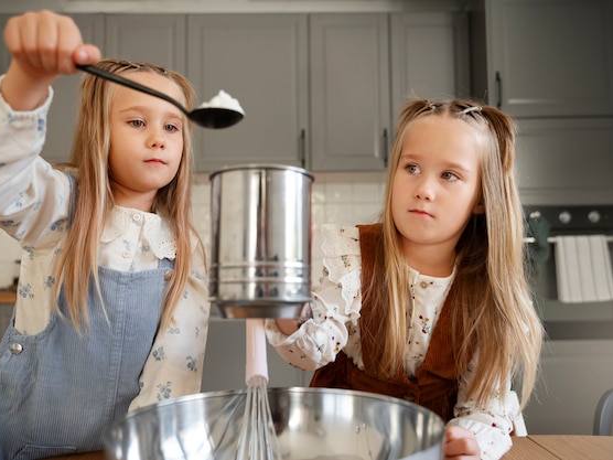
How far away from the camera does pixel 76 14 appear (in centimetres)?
238

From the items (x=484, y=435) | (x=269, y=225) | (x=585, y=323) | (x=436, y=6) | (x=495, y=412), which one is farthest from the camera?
(x=436, y=6)

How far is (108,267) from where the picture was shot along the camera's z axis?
0.84 meters

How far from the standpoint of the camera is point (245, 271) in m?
0.39

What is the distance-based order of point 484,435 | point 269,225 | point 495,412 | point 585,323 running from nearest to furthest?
point 269,225 < point 484,435 < point 495,412 < point 585,323

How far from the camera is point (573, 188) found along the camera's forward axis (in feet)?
6.98

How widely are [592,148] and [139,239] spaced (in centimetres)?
185

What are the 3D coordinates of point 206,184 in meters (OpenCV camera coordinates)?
(-0.46, -0.21, 2.66)

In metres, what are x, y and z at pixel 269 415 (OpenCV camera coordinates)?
(-0.03, 0.17, 0.53)

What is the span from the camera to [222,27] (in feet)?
7.86

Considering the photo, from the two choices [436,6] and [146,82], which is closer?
[146,82]

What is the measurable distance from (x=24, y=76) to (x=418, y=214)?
1.79 feet

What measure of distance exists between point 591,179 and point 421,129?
5.00 feet

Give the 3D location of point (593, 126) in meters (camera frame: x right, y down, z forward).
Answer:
(1.06, -0.38, 2.16)

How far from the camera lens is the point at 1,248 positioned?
8.38ft

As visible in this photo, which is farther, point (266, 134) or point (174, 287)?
point (266, 134)

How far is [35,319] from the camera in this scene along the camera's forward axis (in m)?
0.83

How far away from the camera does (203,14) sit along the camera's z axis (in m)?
2.40

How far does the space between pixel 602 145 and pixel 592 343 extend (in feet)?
2.37

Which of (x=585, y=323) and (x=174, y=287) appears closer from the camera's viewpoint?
(x=174, y=287)

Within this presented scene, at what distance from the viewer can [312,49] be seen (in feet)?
7.87

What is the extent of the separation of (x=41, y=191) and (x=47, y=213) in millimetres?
46

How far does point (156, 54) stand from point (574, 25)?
5.42ft
